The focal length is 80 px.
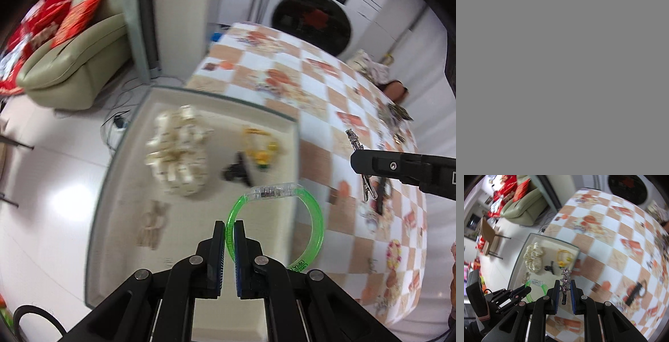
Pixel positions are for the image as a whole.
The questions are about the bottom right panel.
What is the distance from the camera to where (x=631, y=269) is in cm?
18.7

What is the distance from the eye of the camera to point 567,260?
0.244 m

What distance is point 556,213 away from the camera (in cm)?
98.5

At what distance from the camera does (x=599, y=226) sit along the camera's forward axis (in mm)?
245

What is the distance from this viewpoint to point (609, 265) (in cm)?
21.3

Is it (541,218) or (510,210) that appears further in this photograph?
(541,218)

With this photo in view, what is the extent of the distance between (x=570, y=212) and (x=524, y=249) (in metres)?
0.251

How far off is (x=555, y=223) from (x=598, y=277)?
264 mm

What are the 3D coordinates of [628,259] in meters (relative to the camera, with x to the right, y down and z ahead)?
(0.206, -0.011, 0.196)

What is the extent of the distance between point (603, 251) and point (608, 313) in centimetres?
21.1

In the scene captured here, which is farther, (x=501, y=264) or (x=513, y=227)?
(x=513, y=227)

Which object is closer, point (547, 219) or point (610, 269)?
point (610, 269)

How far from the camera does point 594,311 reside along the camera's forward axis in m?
0.055

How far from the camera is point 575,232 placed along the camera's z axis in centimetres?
26.6

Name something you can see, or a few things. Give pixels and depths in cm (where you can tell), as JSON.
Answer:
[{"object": "dark barrette", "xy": [634, 293]}, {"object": "star-shaped rhinestone hair clip", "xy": [565, 274], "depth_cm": 13.3}]

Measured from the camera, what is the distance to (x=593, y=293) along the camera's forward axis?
8.32 inches

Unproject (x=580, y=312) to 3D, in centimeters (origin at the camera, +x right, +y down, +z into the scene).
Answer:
(1.5, 4.8, 6.5)

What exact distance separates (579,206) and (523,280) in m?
0.399
